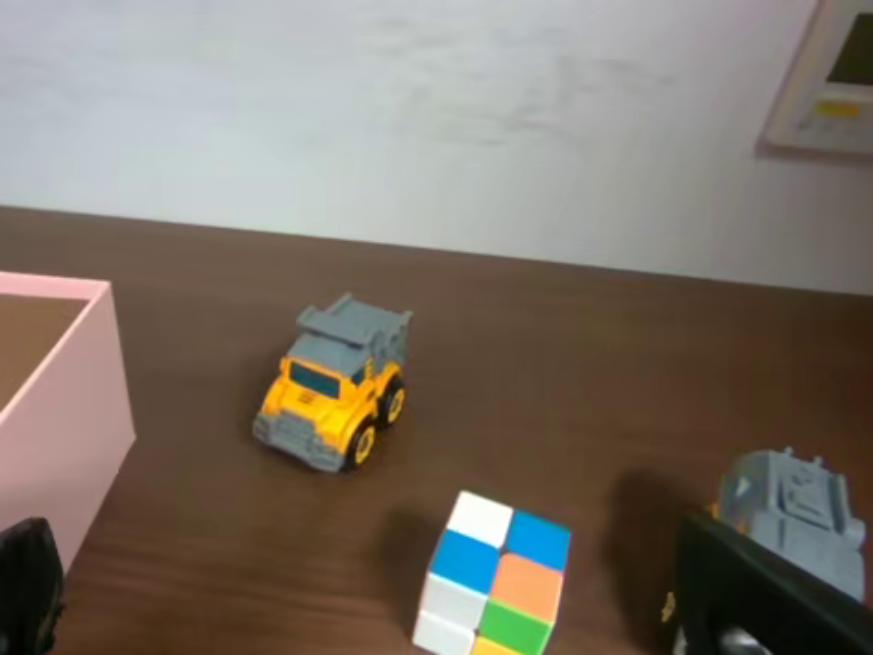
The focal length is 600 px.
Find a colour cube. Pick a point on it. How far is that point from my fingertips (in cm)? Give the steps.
Where the fingertips would meet: at (348, 551), depth ≈ 9.5 cm
Colour cube: at (496, 565), depth ≈ 23.8 cm
Forward = object depth − fingertip depth = 23.8 − 9.5 = 14.3 cm
Right of the fingertips ≈ 5.9 cm
Down from the fingertips ≈ 5.9 cm
Total distance = √(forward² + right² + down²) = √(14.3² + 5.9² + 5.9²) = 16.6 cm
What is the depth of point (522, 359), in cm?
45.7
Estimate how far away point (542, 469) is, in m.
0.357
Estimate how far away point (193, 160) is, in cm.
61.9
